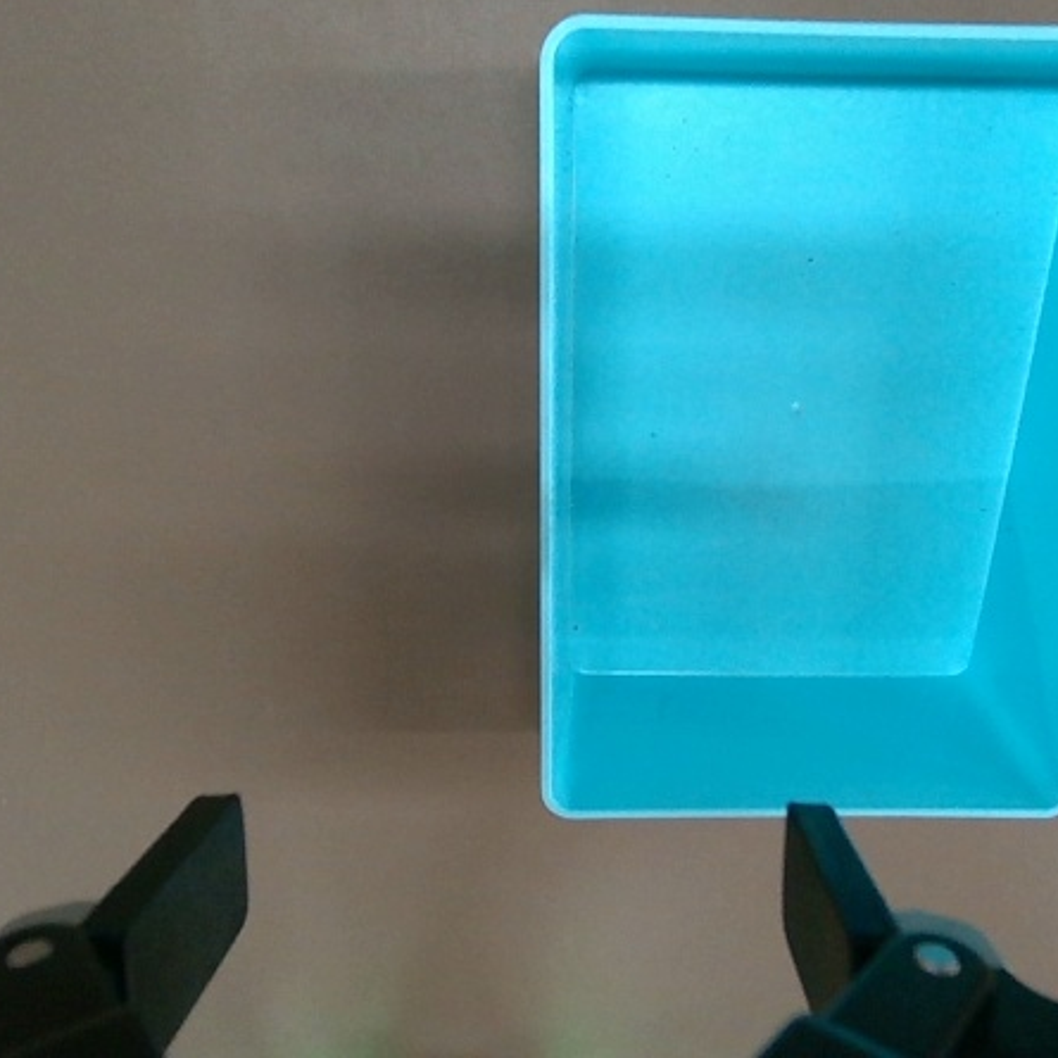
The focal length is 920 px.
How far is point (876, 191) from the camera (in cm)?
40.8
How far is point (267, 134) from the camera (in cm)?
39.6
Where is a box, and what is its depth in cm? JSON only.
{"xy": [1054, 738], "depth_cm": 41.9}
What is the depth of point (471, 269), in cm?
41.9
